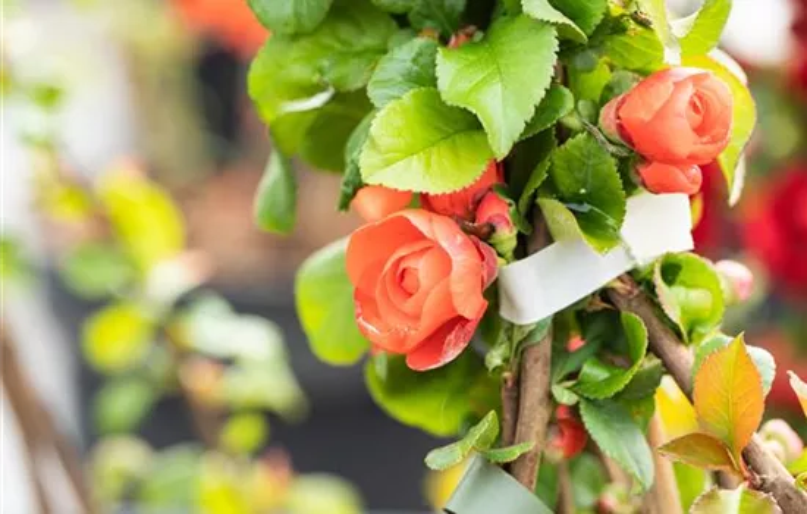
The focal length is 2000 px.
> From this photo, how wide is the orange flower near column 418, row 285?
1. 7.8 centimetres
2. 3.6 centimetres
3. 5.3 centimetres
4. 11.6 centimetres
2
> From this photo, how wide is the brown branch near column 533, row 408, in cm?
0.8 centimetres.
